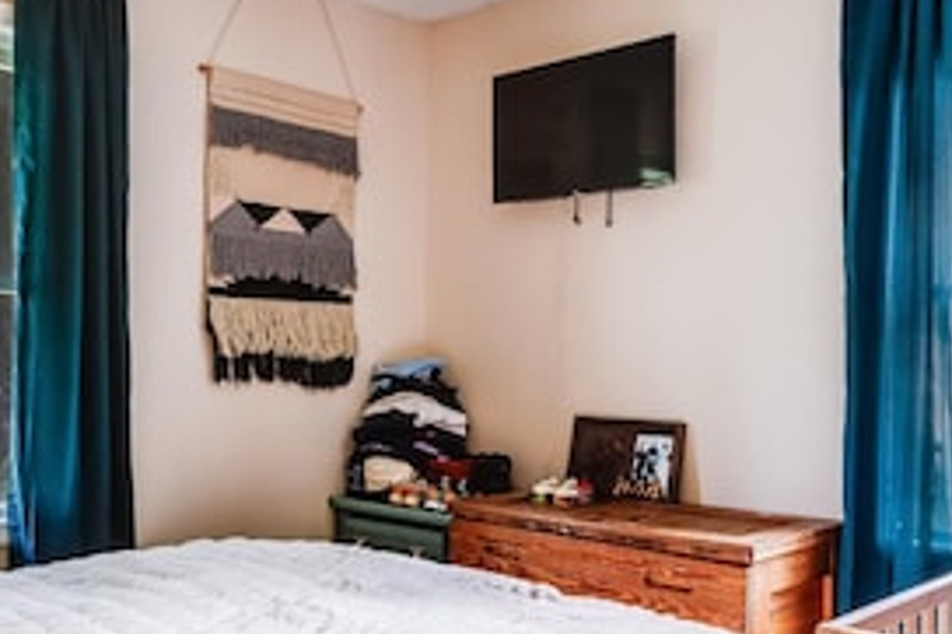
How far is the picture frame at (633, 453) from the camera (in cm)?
331.6
